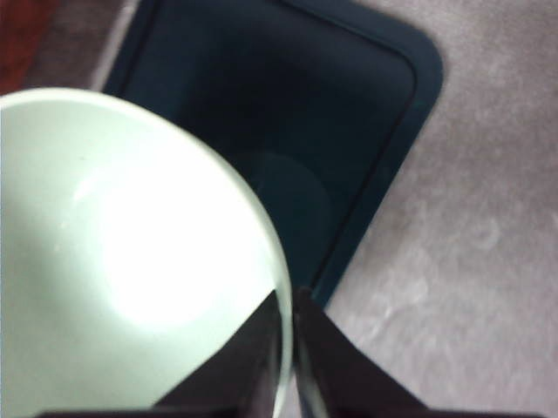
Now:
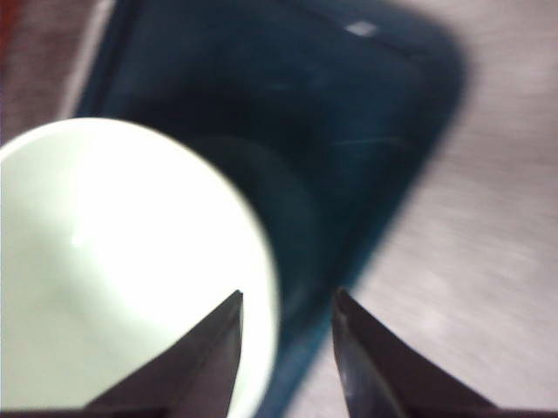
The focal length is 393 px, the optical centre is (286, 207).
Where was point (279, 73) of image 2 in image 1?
[283, 69]
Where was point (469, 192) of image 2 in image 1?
[449, 173]
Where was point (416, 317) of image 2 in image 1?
[403, 287]
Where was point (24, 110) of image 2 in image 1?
hidden
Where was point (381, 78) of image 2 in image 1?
[372, 73]
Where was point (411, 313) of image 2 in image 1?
[399, 283]
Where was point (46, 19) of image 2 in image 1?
[77, 20]
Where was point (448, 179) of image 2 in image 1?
[430, 162]
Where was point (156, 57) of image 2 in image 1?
[175, 54]
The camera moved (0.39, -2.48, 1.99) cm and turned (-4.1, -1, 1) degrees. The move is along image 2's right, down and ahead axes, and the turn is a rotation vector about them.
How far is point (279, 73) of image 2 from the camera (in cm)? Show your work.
Match in image 1: (283, 69)
Lens distortion: small
With the camera's turn undone = (283, 69) rotated by (4.1, 1, -1) degrees = (287, 37)
Disparity in y = 37 - 73 = -36 px
Pixels from centre = 37 - 207 = -170 px
Depth = (focal length * move down - pixels from centre * move ahead) / disparity = (393 * (-2.48) - (-170) * 1.99) / (-36) = (-974.64 - (-338.3)) / (-36) = -636.34 / (-36) = 17.7 cm
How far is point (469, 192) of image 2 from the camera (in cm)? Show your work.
Match in image 1: (449, 173)
Lens distortion: small
With the camera's turn undone = (449, 173) rotated by (4.1, 1, -1) degrees = (458, 141)
Disparity in y = 141 - 192 = -51 px
Pixels from centre = 141 - 207 = -66 px
Depth = (focal length * move down - pixels from centre * move ahead) / disparity = (393 * (-2.48) - (-66) * 1.99) / (-51) = (-974.64 - (-131.34)) / (-51) = -843.3 / (-51) = 16.5 cm
